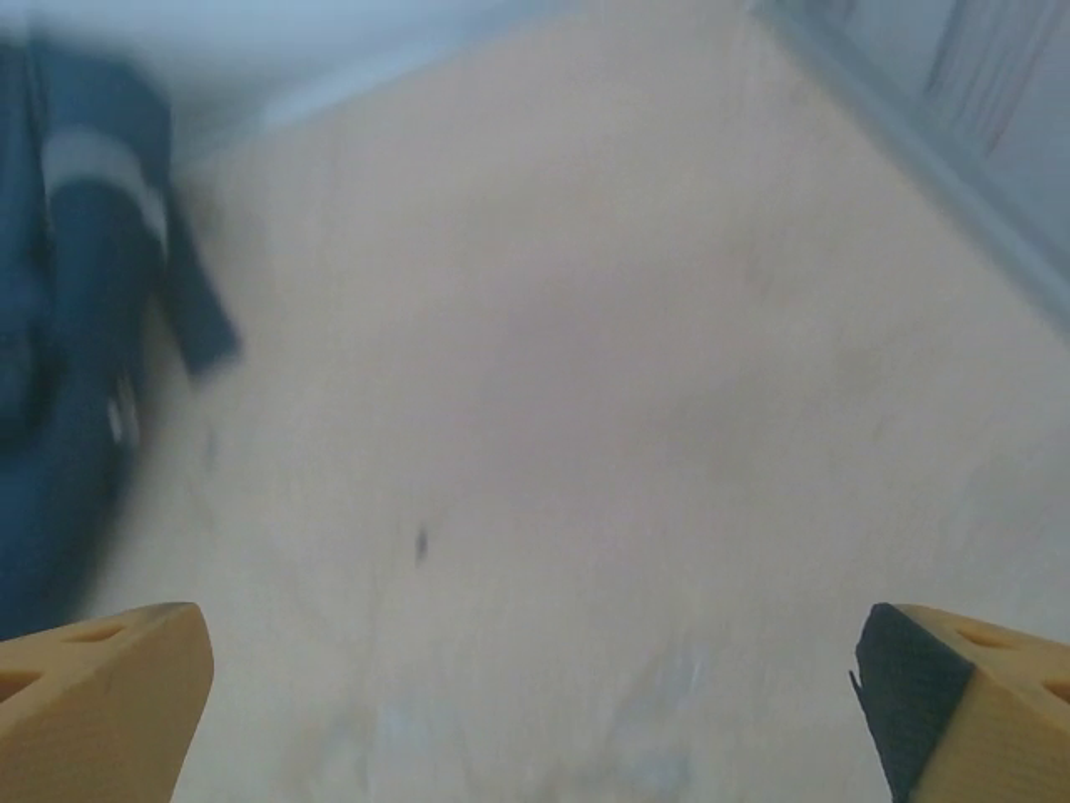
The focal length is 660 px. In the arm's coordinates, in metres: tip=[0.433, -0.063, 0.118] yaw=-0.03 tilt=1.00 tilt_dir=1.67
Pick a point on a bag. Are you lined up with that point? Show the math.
Bag: pixel (50, 335)
Going straight down, the gripper lands at: (609, 704)
Offset right in the picture ≈ -0.183 m
Offset up in the picture ≈ 0.114 m
Picture right, in the arm's axes = (cos(yaw), sin(yaw)) = (cos(-0.03), sin(-0.03)) = (1.000, -0.030)
Picture up, in the arm's axes = (-sin(yaw), cos(yaw)) = (0.030, 1.000)
Move = offset right * picture right + offset up * picture up = -0.183 * (1.000, -0.030) + 0.114 * (0.030, 1.000) = (-0.180, 0.119) m
Target = tip + move = (0.433, -0.063) + (-0.180, 0.119) = (0.253, 0.056) m
Distance to move = sqrt((-0.180)^2 + 0.119^2) = 0.216 m
Lined up (within 0.02 m)? 0.216 >= 0.02, so no
